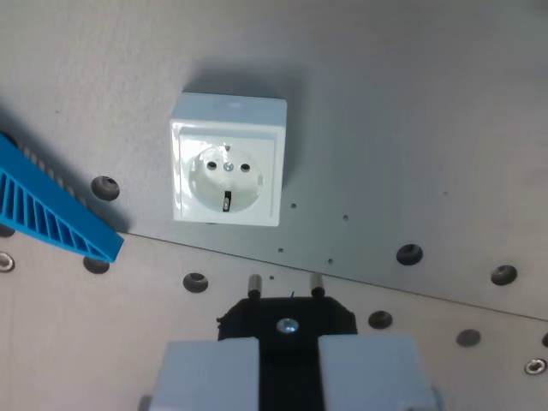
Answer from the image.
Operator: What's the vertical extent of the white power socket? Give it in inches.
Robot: 2.0 inches
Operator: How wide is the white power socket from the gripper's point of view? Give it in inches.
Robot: 2.3 inches
